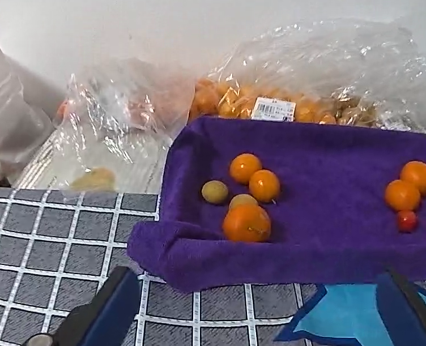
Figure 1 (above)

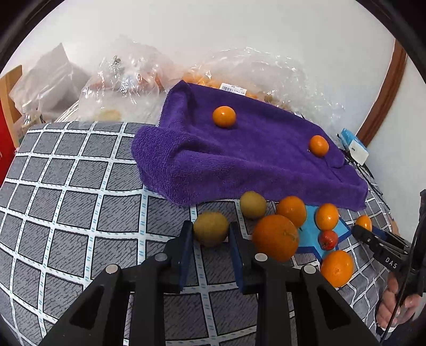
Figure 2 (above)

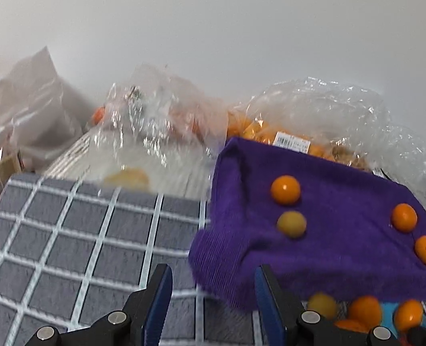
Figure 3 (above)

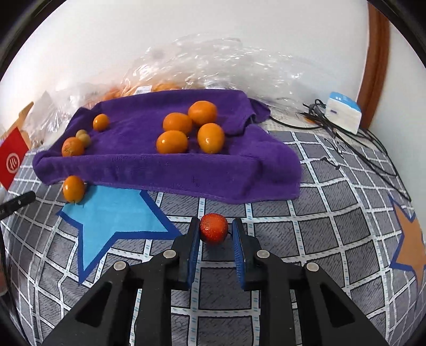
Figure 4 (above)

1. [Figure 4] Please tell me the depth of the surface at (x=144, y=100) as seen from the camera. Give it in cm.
About 28.0 cm.
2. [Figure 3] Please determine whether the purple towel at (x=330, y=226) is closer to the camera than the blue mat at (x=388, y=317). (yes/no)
No
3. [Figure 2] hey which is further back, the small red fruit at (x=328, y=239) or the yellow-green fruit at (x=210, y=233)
Probably the small red fruit.
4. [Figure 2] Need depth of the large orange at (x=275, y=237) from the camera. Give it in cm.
It's about 10.7 cm away.
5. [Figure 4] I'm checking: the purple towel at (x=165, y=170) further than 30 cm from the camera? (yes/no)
No
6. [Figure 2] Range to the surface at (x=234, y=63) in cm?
Looks like 30.2 cm.
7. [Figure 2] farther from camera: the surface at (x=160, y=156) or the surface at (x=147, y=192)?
My answer is the surface at (x=147, y=192).
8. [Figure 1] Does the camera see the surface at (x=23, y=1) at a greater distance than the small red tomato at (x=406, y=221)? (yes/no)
Yes
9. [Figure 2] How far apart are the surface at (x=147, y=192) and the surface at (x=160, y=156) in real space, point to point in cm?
Straight line: 3.9 cm.
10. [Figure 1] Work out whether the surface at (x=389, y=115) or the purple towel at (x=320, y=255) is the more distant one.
Looks like the surface at (x=389, y=115).
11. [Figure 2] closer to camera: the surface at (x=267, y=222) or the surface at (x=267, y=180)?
The surface at (x=267, y=222).
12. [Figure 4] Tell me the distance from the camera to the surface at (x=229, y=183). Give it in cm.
The surface at (x=229, y=183) sits about 14.2 cm away.
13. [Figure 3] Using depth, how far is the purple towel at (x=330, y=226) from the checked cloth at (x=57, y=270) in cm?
approx 27.1 cm
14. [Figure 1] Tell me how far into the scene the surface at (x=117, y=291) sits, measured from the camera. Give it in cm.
Depth: 9.7 cm.
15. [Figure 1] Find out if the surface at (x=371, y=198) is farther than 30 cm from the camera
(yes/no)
Yes
